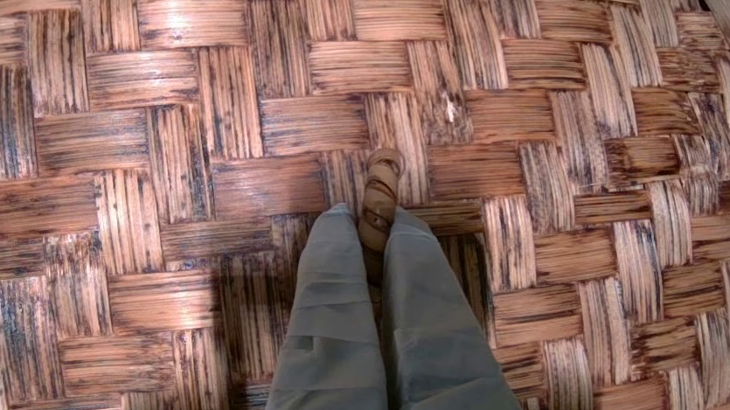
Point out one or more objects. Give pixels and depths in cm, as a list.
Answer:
- bamboo steamer lid (107, 171): 15.5 cm

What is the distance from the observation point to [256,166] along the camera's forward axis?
16.2cm

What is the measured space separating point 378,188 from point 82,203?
0.08m

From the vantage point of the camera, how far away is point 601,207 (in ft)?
0.60

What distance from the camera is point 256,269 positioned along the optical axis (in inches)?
6.21

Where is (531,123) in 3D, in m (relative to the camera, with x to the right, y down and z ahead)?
(0.051, -0.025, 0.182)

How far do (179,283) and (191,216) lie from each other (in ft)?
0.06

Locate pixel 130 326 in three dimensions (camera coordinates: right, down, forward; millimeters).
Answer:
(-66, 34, 152)

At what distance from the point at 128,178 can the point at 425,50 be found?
95mm

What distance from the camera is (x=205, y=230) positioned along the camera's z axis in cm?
15.7

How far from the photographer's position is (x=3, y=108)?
14.7cm

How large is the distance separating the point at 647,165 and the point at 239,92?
128 mm

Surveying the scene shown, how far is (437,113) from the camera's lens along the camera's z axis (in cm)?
17.5

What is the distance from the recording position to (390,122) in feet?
0.56

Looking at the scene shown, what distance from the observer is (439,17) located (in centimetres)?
17.6
